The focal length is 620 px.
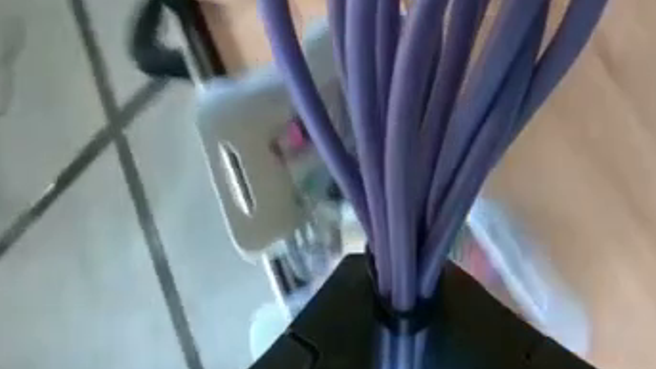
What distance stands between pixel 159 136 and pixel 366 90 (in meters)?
2.143

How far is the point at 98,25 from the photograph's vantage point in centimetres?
241.5

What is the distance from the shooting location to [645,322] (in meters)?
0.348

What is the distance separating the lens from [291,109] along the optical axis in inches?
20.52

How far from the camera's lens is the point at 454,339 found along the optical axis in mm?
76

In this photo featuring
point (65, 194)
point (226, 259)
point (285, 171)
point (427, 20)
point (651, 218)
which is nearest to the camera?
point (427, 20)

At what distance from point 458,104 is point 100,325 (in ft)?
8.255

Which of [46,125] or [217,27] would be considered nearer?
[217,27]

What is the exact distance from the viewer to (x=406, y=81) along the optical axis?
8.0cm

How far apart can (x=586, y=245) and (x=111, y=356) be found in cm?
225.7

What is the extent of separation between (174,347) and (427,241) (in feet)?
6.941

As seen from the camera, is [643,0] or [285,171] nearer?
[643,0]

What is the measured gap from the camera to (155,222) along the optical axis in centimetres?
215.4

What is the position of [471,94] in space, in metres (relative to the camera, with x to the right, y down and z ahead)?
(0.019, -0.012, 0.081)

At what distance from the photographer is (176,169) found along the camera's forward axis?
207.5 cm

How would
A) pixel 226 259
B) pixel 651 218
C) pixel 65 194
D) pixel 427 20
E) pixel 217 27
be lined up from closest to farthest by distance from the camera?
pixel 427 20
pixel 651 218
pixel 217 27
pixel 226 259
pixel 65 194

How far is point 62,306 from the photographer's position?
2574 mm

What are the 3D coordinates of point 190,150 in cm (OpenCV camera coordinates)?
(-44.5, -11.2, 203.0)

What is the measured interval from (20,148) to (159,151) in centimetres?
107.3

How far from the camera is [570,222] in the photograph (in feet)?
1.235

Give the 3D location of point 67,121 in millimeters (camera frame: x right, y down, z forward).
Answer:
(-1059, -258, 2563)

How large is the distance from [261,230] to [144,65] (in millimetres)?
257

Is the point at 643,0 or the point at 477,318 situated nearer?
the point at 477,318
